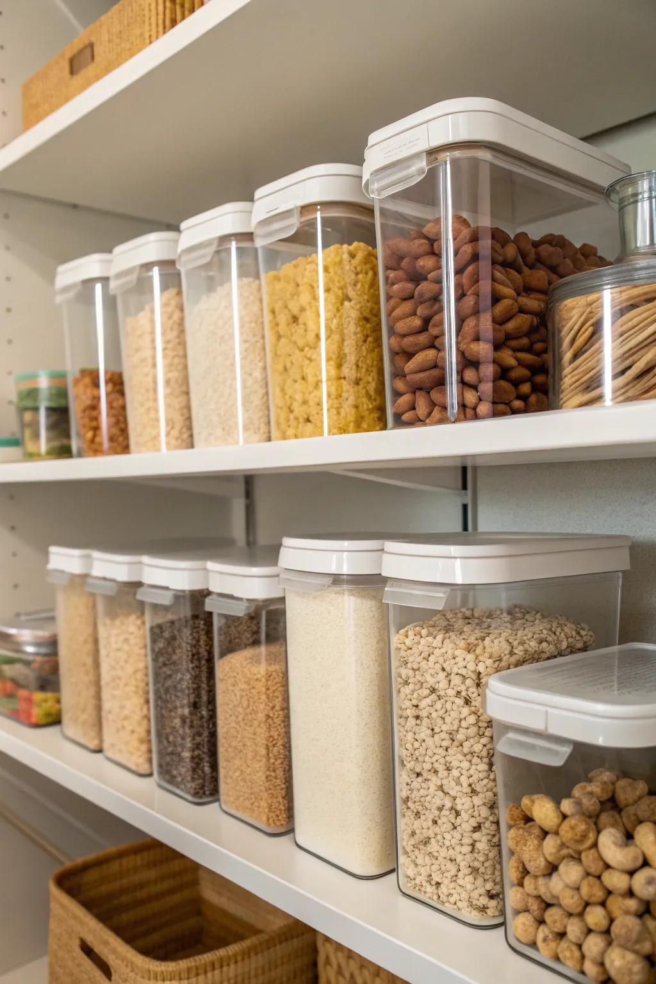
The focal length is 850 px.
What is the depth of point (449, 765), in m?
0.686
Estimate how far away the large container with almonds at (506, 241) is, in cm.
66.2
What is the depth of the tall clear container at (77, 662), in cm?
119.3
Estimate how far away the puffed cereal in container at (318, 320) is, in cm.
79.0
